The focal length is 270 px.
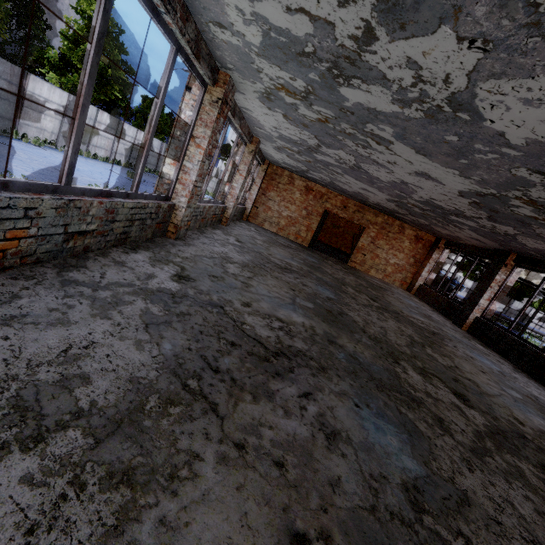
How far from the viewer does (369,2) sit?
2.16 meters

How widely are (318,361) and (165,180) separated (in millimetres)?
4399

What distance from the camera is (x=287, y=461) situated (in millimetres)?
1825

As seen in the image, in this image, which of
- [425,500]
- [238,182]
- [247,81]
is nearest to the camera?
[425,500]

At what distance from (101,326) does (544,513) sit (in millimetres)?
4201

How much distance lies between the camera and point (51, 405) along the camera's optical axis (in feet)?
5.02

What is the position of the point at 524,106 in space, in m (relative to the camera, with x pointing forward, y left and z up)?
(2.53, -2.34, 1.54)

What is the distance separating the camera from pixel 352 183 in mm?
9844

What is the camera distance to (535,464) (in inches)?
124

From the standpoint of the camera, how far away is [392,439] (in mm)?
2488

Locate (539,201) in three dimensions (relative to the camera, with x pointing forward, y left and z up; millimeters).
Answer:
(4418, -4328, 1153)

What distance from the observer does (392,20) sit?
2.22 meters

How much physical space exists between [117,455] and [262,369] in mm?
1438

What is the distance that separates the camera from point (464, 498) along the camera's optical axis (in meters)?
2.18

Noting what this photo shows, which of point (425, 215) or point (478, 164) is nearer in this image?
point (478, 164)

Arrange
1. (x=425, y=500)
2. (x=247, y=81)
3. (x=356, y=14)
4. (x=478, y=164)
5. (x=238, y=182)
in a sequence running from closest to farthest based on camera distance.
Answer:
(x=425, y=500) < (x=356, y=14) < (x=478, y=164) < (x=247, y=81) < (x=238, y=182)

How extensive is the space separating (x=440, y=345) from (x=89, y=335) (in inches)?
283

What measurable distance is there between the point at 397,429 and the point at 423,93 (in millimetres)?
3536

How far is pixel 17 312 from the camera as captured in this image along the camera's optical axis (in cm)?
206

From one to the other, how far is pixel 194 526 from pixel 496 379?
6.93 meters

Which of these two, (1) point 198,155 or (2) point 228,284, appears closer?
(2) point 228,284

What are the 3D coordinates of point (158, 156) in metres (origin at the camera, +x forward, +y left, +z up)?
(32.62, 13.61, 13.92)

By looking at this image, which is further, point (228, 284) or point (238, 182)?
point (238, 182)
